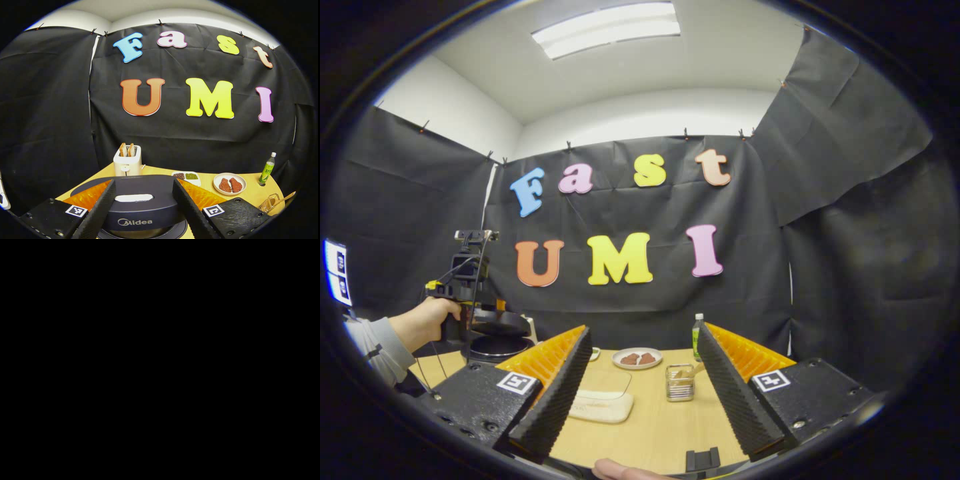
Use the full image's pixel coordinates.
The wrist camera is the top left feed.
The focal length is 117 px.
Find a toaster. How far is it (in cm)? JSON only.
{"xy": [127, 161], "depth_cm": 45.7}
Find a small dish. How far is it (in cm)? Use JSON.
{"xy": [186, 176], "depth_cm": 54.3}
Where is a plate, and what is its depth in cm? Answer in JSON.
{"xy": [229, 184], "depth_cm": 41.7}
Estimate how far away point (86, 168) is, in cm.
82.9
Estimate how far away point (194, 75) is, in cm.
63.6
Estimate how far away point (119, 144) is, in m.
0.817
